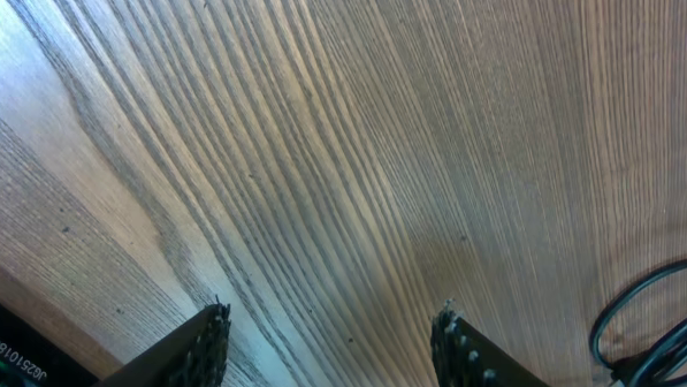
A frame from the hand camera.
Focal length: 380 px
- Where along the depth axis is the surface at (63,244), counting from the camera?
- 8.0 inches.
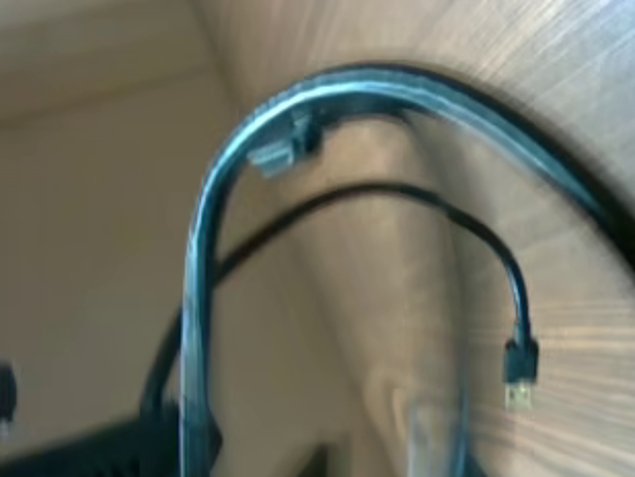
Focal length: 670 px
- Where along the depth axis is the surface at (122,373), counting from the camera?
- 34.1 inches.
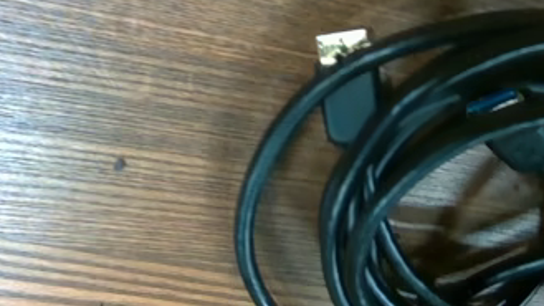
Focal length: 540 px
- Where along the depth axis is the surface at (432,242), counting from the camera?
- 6.6 inches.
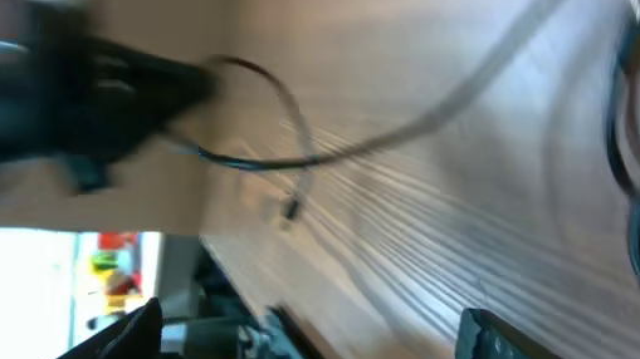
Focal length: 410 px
- Where along the depth axis is the surface at (323,50), counting from the camera?
- 18.5 inches.
